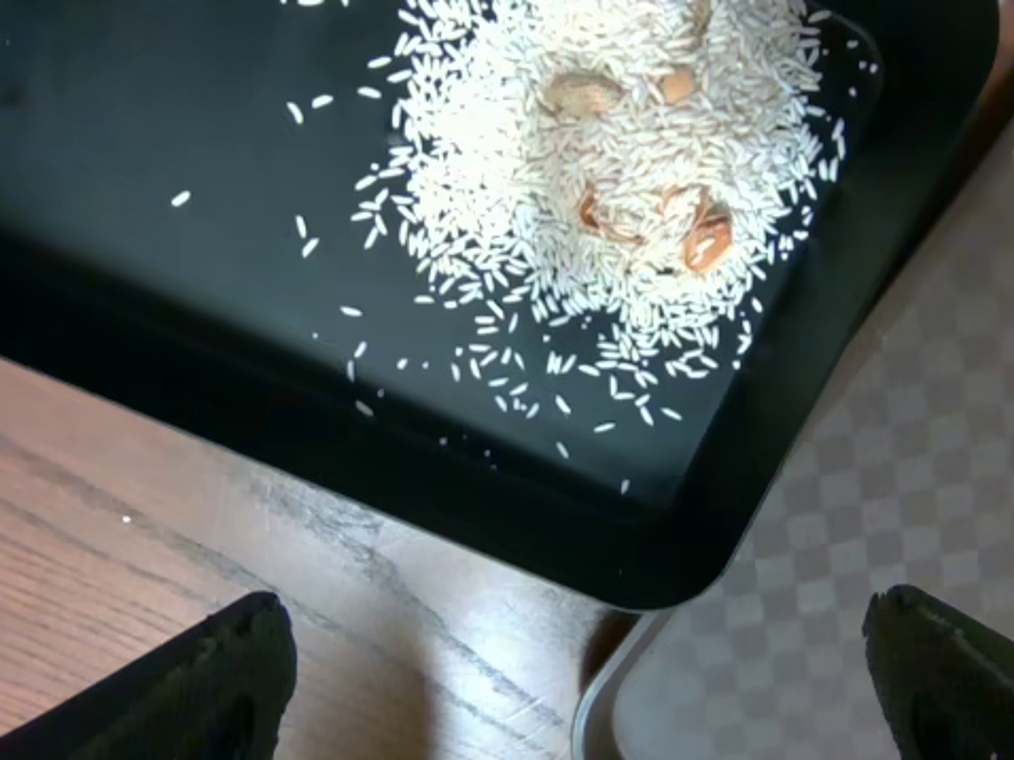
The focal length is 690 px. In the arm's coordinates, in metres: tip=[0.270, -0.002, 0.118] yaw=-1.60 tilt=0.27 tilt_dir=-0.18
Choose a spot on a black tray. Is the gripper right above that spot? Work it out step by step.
Black tray: pixel (158, 306)
Spot straight below the gripper: (556, 414)
Gap right in the image ≈ -0.122 m
Gap up in the image ≈ 0.033 m
Image right, in the arm's axes = (cos(yaw), sin(yaw)) = (cos(-1.60), sin(-1.60)) = (-0.029, -1.000)
Image up, in the arm's axes = (-sin(yaw), cos(yaw)) = (1.000, -0.029)
Move = gap right · image right + gap up · image up = -0.122 · (-0.029, -1.000) + 0.033 · (1.000, -0.029) = (0.037, 0.121) m
Goal = tip + move = (0.270, -0.002) + (0.037, 0.121) = (0.307, 0.119) m
Distance to move = √(0.037² + 0.121²) = 0.127 m
Lined up (within 0.02 m)? 0.127 ≥ 0.02, so no
